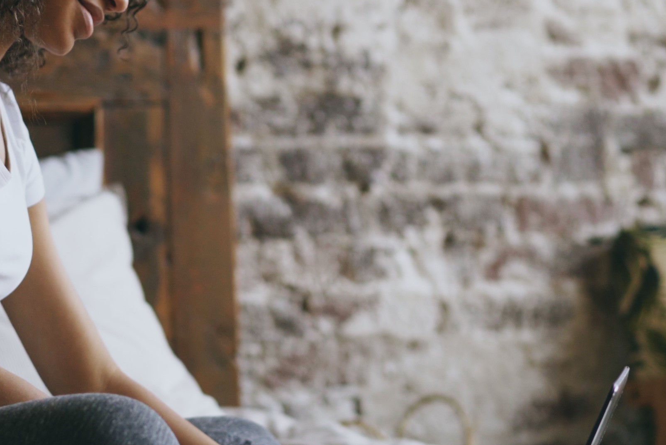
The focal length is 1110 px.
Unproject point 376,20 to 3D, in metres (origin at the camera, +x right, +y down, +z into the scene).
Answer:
(0.10, -0.47, 2.60)

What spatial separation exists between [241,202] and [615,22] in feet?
3.58

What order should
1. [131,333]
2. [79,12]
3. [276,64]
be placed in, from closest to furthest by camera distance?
[79,12]
[131,333]
[276,64]

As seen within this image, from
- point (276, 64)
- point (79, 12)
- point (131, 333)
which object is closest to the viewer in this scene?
point (79, 12)

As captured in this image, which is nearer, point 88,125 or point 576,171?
point 88,125

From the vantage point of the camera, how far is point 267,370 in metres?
2.50

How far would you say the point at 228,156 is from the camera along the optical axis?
2332 mm

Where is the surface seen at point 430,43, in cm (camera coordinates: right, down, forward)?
(23, -43, 264)

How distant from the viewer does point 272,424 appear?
2080 millimetres

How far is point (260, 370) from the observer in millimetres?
2493

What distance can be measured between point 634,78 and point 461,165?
1.79ft

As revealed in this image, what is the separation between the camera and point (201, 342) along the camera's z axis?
89.8 inches

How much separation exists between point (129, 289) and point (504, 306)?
3.37 feet

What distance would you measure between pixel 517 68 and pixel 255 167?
0.71 metres

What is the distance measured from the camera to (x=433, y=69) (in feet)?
8.68

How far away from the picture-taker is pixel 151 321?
206 cm

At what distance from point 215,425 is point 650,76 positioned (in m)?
1.81

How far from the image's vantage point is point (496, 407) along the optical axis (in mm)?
2693

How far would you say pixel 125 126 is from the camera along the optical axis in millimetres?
2266

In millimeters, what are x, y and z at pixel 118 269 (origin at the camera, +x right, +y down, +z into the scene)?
(-402, 88, 2054)

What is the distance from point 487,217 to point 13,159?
1562 millimetres

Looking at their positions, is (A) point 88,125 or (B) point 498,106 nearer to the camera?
(A) point 88,125

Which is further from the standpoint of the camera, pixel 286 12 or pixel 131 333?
pixel 286 12
